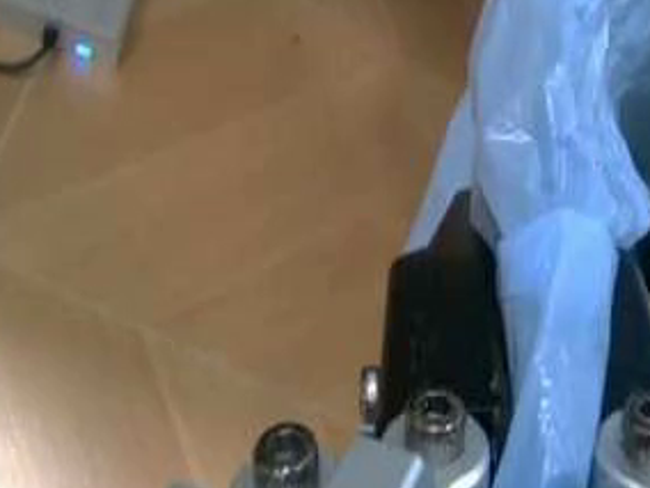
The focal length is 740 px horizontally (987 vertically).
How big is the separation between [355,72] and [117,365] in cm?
41.2

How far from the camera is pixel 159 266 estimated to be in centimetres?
87.3

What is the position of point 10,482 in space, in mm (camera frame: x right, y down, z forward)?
(-302, 174, 780)

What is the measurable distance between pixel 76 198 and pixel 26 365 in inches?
5.78

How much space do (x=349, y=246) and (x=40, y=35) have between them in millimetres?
399

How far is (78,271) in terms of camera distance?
85.1 centimetres

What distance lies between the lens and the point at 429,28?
1.06 m

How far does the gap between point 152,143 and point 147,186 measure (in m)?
0.04

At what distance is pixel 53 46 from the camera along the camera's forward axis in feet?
2.99

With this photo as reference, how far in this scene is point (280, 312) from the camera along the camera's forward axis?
89.1 cm

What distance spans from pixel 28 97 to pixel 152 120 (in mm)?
131

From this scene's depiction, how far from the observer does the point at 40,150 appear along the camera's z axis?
2.877ft

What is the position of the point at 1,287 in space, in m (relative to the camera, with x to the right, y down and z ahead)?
(-0.330, 0.034, 0.829)

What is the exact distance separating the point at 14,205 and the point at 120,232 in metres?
0.11

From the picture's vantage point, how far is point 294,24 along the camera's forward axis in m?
1.00

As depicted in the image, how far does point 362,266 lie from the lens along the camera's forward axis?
930mm

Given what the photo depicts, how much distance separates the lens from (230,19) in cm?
98.1

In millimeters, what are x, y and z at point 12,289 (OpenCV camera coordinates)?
(-319, 35, 830)
